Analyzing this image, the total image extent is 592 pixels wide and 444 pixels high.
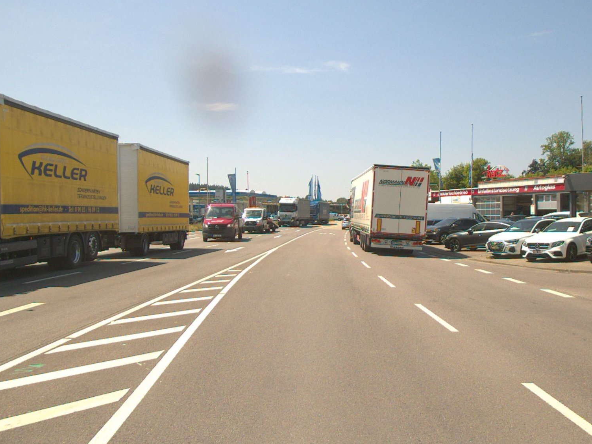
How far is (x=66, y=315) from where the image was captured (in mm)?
10247

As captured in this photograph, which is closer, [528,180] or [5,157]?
[5,157]

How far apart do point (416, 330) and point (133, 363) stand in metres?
4.13

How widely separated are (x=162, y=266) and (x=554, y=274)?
1230cm

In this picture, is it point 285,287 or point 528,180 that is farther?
point 528,180

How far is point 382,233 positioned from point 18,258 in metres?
16.3

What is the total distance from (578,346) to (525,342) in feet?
2.16

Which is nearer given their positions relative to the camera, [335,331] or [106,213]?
[335,331]

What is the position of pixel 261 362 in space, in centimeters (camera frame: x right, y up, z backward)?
(-37, -147, -702)

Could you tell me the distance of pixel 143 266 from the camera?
20.6m

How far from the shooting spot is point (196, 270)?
19.0m

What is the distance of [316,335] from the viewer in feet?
28.6

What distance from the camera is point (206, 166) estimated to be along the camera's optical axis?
7383 cm

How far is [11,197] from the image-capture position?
14725 millimetres

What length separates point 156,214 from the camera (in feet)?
84.2

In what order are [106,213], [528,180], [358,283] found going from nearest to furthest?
[358,283] → [106,213] → [528,180]

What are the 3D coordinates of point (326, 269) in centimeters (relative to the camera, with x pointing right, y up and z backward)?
(98, -144, -2006)

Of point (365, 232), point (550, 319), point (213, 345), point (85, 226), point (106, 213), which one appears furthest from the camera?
point (365, 232)

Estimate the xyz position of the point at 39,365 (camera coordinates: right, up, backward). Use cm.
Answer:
(-266, -143, -679)

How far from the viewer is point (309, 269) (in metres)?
20.3

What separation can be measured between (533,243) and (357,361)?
726 inches

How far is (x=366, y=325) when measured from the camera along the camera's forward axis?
9.49m

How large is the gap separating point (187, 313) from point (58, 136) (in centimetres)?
890
